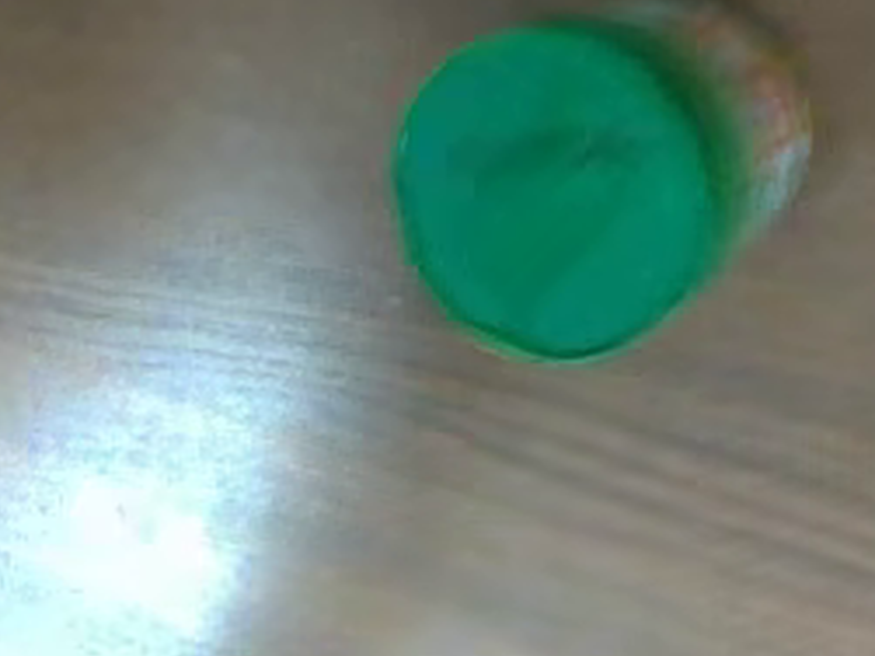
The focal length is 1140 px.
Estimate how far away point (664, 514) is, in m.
0.314
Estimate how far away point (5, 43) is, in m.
0.409
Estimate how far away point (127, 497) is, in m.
0.425
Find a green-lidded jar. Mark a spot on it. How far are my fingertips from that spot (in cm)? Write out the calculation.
Where the fingertips would meet: pixel (461, 579), depth ≈ 9.5 cm
Green-lidded jar: pixel (608, 130), depth ≈ 20.5 cm
Ahead = object depth - fingertip depth = 20.5 - 9.5 = 11.0 cm
Right of the fingertips ≈ 2.6 cm
Down from the fingertips ≈ -4.1 cm
Distance = √(ahead² + right² + down²) = √(11.0² + 2.6² + (-4.1)²) = 12.0 cm
